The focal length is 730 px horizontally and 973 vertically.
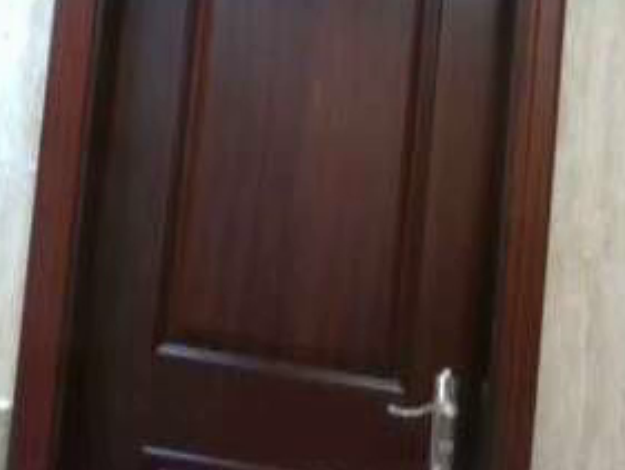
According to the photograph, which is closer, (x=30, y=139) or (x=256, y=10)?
(x=30, y=139)

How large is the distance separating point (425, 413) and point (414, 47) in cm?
46.7

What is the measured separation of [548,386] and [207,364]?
54.5 cm

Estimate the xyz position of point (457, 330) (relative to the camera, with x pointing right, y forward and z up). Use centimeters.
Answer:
(24.1, 121.9, -12.1)

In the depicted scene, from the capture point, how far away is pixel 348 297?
1223mm

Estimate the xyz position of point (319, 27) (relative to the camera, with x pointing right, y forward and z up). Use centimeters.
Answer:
(1.0, 126.6, 26.6)

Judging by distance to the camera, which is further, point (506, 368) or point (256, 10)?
point (256, 10)

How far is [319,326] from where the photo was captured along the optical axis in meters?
1.217

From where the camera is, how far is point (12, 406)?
108.6 cm

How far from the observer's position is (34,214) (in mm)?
1117

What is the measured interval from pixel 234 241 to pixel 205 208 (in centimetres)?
6.5

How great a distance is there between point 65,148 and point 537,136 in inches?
28.85

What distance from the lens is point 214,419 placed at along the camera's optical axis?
1.197m

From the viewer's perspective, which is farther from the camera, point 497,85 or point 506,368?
point 497,85

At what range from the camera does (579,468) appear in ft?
3.635

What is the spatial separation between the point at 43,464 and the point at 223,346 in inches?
12.27

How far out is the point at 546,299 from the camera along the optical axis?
113.3 centimetres

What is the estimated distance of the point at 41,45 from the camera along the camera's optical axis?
3.816 ft

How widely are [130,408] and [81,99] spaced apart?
0.384m

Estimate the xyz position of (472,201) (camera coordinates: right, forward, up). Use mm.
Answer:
(270, 1240, 41)

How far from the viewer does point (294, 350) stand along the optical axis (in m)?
1.212
